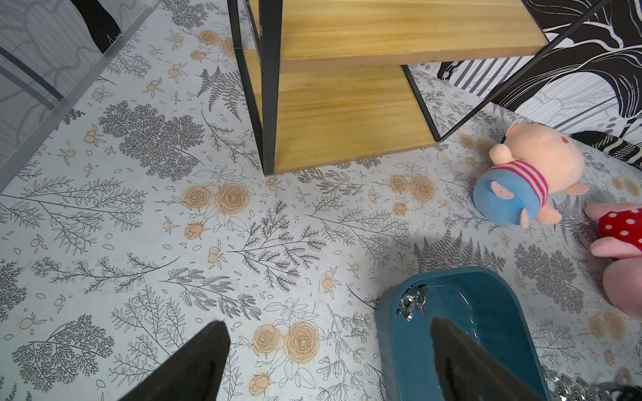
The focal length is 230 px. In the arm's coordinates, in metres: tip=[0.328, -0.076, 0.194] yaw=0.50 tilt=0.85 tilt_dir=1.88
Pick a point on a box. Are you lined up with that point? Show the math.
Box: pixel (487, 313)
Where the gripper would land if it went straight down: (289, 306)
Error right in the image ≈ 0.244 m
Error up in the image ≈ -0.009 m
Image right, in the arm's axes = (cos(yaw), sin(yaw)) = (cos(0.50), sin(0.50)) = (0.878, 0.479)
Image up, in the arm's axes = (-sin(yaw), cos(yaw)) = (-0.479, 0.878)
Move = error right × image right + error up × image up = 0.244 × (0.878, 0.479) + (-0.009) × (-0.479, 0.878) = (0.219, 0.109) m
New position = tip + move = (0.328, -0.076) + (0.219, 0.109) = (0.547, 0.033) m
Distance to move = √(0.219² + 0.109²) = 0.245 m
Lined up (within 0.02 m)? 0.245 ≥ 0.02, so no
